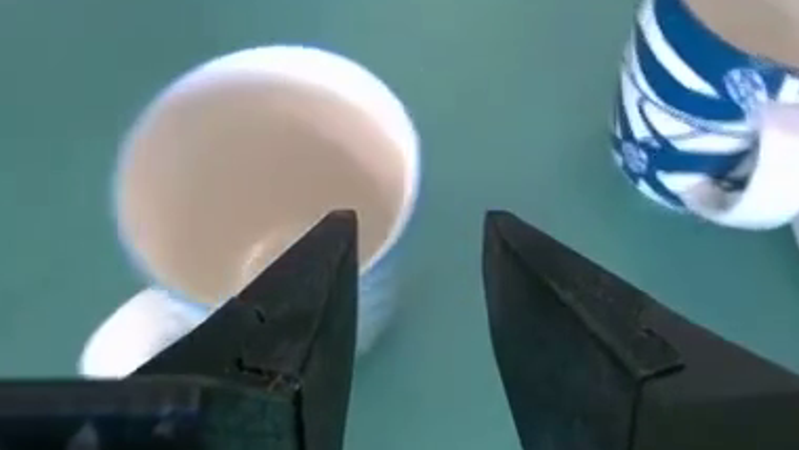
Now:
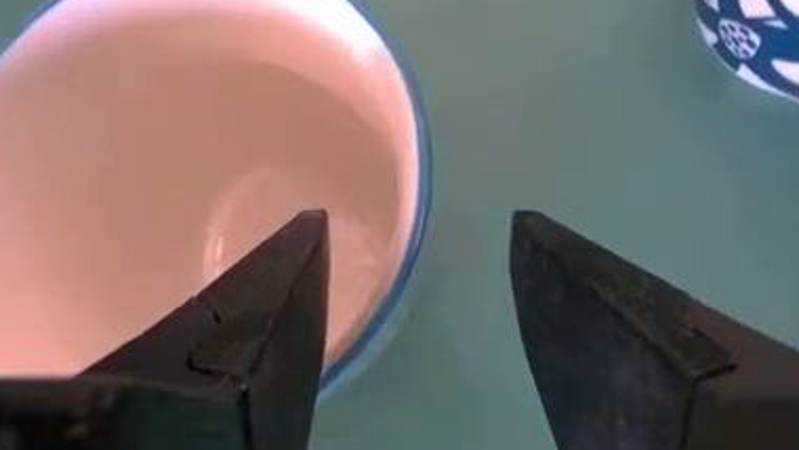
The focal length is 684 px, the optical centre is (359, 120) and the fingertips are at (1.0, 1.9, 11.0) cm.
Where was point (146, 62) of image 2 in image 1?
[249, 110]
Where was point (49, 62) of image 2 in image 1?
[191, 107]
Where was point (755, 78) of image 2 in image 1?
[649, 190]
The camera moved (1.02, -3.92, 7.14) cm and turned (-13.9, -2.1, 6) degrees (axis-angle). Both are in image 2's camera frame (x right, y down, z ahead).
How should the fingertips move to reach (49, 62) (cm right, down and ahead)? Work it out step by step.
Match in image 1: (191, 107)
Lens distortion: small
With the camera's turn undone = (191, 107) rotated by (13.9, 2.1, -6) degrees = (203, -45)
Shift in x = 203 - 49 = 154 px
Pixels from centre = 203 - 359 = -156 px
Depth = (focal length · move right - pixels from centre · move ahead) / shift = (684 · 1.02 - (-156) · 7.14) / 154 = (697.68 - (-1113.84)) / 154 = 1811.52 / 154 = 11.8 cm
Right of the camera = (x - centre x) · depth / focal length = (49 - 359) · 11.8 / 684 = -5.3 cm
Down from the camera = (y - centre y) · depth / focal length = (62 - 120) · 11.8 / 684 = -1.0 cm
Offset = (right, down, depth) - fingertips = (-5.3, -1.0, 11.8) - (1.0, 1.9, 11.0) = (-6.3, -2.9, 0.8) cm
Would closing now pinch that exact spot? no
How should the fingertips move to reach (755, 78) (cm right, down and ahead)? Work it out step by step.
Match in image 1: (649, 190)
Lens distortion: small
With the camera's turn undone = (649, 190) rotated by (13.9, 2.1, -6) degrees = (679, -10)
Shift in y = -10 - 78 = -88 px
Pixels from centre = -10 - 120 = -130 px
Depth = (focal length · move down - pixels from centre · move ahead) / shift = (684 · (-3.92) - (-130) · 7.14) / (-88) = (-2681.28 - (-928.2)) / (-88) = -1753.08 / (-88) = 19.9 cm
Right of the camera ≈ 11.7 cm
Down from the camera ≈ -1.2 cm
Offset = (right, down, depth) - fingertips = (11.7, -1.2, 19.9) - (1.0, 1.9, 11.0) = (10.7, -3.1, 8.9) cm
Would closing now pinch that exact spot? no
